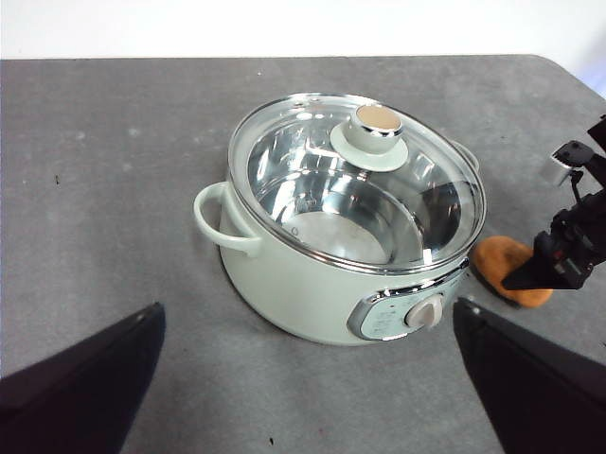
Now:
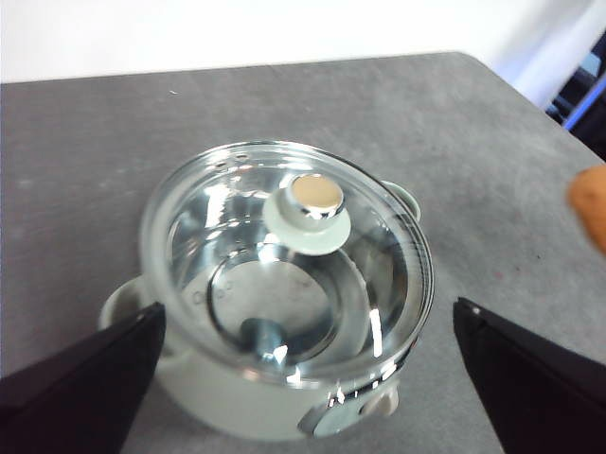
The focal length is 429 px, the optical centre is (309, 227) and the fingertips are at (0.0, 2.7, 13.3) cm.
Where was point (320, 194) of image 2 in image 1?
[381, 119]
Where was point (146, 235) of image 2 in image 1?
[232, 151]
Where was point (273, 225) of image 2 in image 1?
[340, 148]
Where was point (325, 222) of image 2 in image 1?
[384, 143]
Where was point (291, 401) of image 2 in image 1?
[343, 288]
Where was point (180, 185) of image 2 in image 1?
[263, 119]
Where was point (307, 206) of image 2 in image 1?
[370, 126]
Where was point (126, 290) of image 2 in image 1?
[213, 190]
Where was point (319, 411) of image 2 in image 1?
[367, 304]
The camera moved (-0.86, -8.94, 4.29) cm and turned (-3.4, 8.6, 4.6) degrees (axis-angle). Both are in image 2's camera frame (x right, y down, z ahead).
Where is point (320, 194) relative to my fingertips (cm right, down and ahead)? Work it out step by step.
Same point in image 1: (381, 119)
Lens distortion: small
With the camera's turn undone = (381, 119) rotated by (3.4, -8.6, -4.6) degrees = (307, 90)
Disparity in y = 90 - 194 = -104 px
Pixels from centre = 90 - 227 = -137 px
Depth = (focal length * move down - pixels from centre * move ahead) / disparity = (429 * (-8.94) - (-137) * 4.29) / (-104) = (-3835.26 - (-587.73)) / (-104) = -3247.53 / (-104) = 31.2 cm
Right of the camera = (x - centre x) * depth / focal length = (320 - 309) * 31.2 / 429 = 0.8 cm
Down from the camera = (y - centre y) * depth / focal length = (194 - 227) * 31.2 / 429 = -2.4 cm
Offset = (right, down, depth) - fingertips = (0.8, -2.4, 31.2) - (0.0, 2.7, 13.3) = (0.8, -5.1, 17.9) cm
Between the fingers? no
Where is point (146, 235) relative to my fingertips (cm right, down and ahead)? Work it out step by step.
Same point in image 1: (232, 151)
Lens distortion: small
With the camera's turn undone = (232, 151) rotated by (3.4, -8.6, -4.6) degrees = (154, 130)
Disparity in y = 130 - 235 = -105 px
Pixels from centre = 130 - 227 = -97 px
Depth = (focal length * move down - pixels from centre * move ahead) / disparity = (429 * (-8.94) - (-97) * 4.29) / (-105) = (-3835.26 - (-416.13)) / (-105) = -3419.13 / (-105) = 32.6 cm
Right of the camera = (x - centre x) * depth / focal length = (146 - 309) * 32.6 / 429 = -12.4 cm
Down from the camera = (y - centre y) * depth / focal length = (235 - 227) * 32.6 / 429 = 0.6 cm
Offset = (right, down, depth) - fingertips = (-12.4, 0.6, 32.6) - (0.0, 2.7, 13.3) = (-12.4, -2.1, 19.3) cm
Between the fingers? no
